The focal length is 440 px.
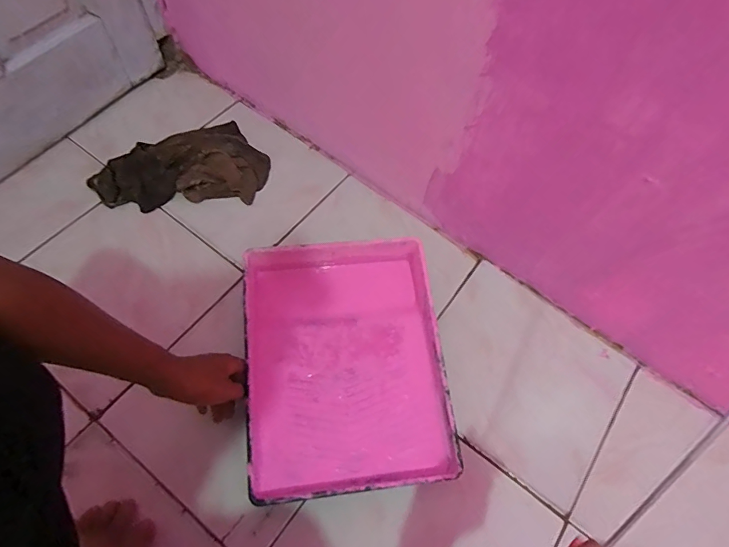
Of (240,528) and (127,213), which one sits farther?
(127,213)

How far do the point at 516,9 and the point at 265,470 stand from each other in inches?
24.40

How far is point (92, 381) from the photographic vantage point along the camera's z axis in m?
0.627

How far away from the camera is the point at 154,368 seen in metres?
0.477

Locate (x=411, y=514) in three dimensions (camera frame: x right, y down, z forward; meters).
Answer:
(0.062, 0.321, 0.588)

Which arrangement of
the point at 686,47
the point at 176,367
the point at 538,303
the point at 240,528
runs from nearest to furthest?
the point at 686,47 < the point at 176,367 < the point at 240,528 < the point at 538,303

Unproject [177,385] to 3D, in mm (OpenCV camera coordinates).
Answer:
(-211, 126, 497)

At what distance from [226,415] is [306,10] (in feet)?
2.592

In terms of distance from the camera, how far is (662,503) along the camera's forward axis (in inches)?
24.66

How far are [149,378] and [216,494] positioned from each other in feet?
0.726

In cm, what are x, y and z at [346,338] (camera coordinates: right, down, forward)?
(-2.8, 10.1, 68.8)

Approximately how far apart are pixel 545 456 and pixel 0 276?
68.0 cm

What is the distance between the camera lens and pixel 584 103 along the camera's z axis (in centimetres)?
47.5

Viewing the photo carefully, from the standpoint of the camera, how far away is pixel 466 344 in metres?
0.718

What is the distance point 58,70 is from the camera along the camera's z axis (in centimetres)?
80.1

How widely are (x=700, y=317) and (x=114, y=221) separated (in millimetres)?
929

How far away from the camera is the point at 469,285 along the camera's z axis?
76.4 cm

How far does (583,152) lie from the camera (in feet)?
1.710

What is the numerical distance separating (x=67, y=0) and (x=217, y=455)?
30.69 inches

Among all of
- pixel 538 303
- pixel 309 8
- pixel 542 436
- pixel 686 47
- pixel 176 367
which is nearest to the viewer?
pixel 686 47

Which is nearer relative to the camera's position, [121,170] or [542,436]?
[542,436]

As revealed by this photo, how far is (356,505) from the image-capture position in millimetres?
595

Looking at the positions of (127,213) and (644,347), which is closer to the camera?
(644,347)
